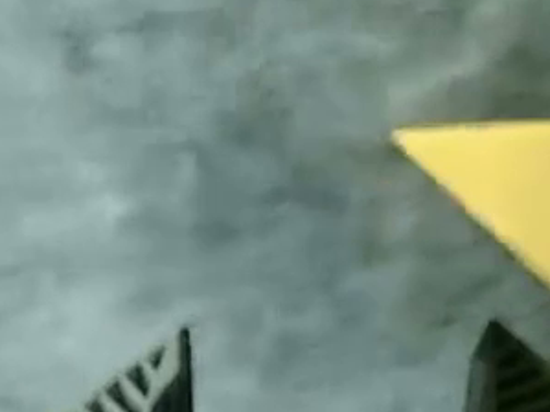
Q: From this vantage point, how far off is pixel x=78, y=273 in inches?
A: The distance from the camera to pixel x=78, y=273 is 4.8 inches.
Q: From this vantage point, how far off is pixel x=536, y=102 in inches?
A: The distance from the camera to pixel x=536, y=102 is 4.4 inches.
Q: From this vantage point, how far off is pixel x=138, y=320 in inches?
A: The distance from the camera to pixel x=138, y=320 is 4.9 inches.
